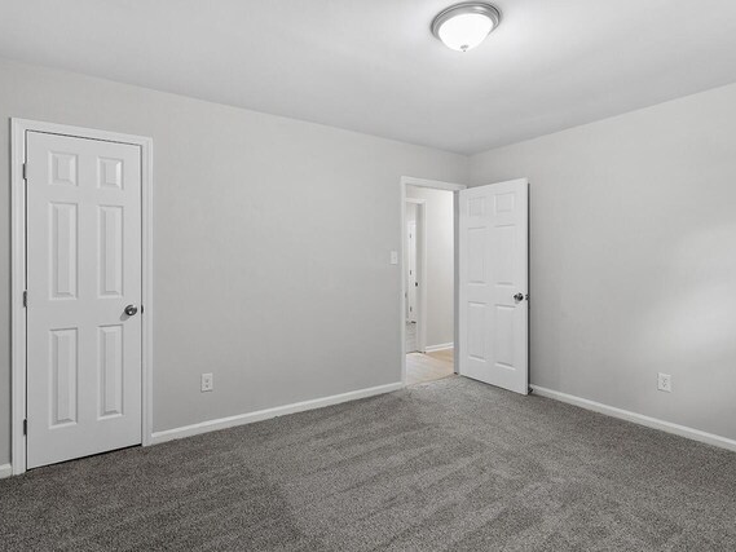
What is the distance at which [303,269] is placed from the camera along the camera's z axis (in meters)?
3.48

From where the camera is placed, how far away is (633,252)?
3.32 meters

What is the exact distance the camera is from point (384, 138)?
394cm

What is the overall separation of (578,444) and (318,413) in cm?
189

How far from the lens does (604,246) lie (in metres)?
3.50

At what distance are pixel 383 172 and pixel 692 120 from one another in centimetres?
230

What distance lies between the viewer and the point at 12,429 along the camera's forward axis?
236cm

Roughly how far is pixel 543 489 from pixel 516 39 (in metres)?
2.37

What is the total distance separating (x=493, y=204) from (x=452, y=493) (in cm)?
279

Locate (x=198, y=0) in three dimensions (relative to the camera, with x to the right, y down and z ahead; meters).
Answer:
(-0.76, -1.23, 1.87)

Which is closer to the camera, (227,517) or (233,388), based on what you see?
(227,517)

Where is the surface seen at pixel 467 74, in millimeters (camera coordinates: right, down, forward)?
(610, -1242, 2633)

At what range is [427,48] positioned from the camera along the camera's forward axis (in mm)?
2303

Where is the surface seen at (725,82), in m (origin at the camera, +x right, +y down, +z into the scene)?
(2.28, -1.24, 2.79)

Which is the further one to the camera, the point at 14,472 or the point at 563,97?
the point at 563,97

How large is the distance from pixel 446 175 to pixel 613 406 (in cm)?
258

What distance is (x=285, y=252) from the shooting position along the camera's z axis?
3.38 m

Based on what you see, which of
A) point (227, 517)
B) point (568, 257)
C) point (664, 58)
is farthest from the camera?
point (568, 257)

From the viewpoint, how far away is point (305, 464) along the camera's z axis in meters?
2.56

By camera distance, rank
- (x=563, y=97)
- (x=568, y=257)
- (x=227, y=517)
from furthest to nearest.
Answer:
(x=568, y=257) → (x=563, y=97) → (x=227, y=517)

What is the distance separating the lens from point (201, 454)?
2665mm

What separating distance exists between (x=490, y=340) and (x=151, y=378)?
3.03 metres

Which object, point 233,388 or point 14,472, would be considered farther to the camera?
point 233,388
